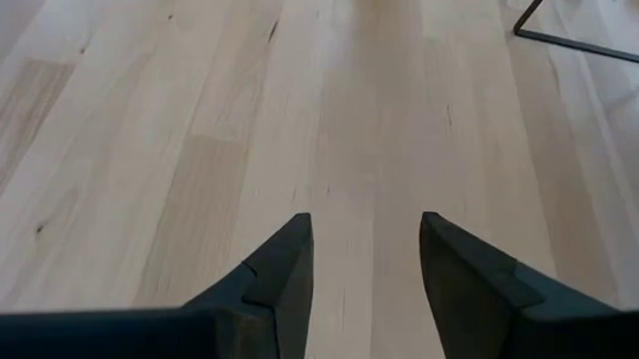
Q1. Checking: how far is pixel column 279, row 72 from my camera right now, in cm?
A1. 32.2 cm.

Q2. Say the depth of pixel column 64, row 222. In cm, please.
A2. 23.6 cm.

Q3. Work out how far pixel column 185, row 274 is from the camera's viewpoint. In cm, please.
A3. 23.4 cm.

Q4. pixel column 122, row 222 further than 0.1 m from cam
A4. Yes.

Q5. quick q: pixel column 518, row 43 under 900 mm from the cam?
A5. Yes.

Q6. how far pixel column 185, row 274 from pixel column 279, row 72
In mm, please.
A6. 177 mm.

